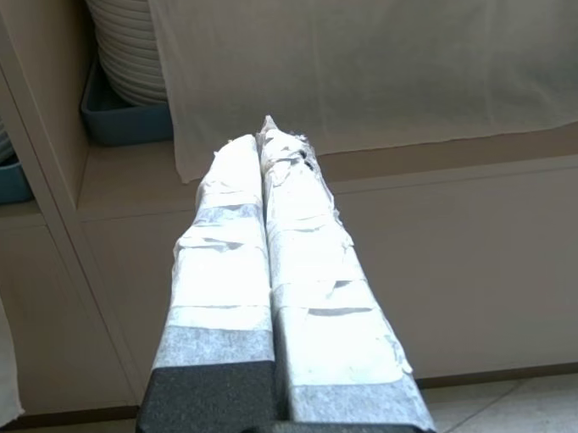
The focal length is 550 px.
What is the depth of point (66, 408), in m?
0.68
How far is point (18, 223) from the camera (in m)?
0.48
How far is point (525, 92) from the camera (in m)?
0.49
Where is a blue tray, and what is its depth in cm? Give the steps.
Pixel: (124, 124)
Endpoints: (83, 92), (158, 141)
Size in pixels = sqrt((158 - 83)**2 + (141 - 92)**2) = 90 px
True size ~ 8.7 cm
Depth = focal length * true size / size in pixels = 550 * 8.7 / 90 = 53.2 cm
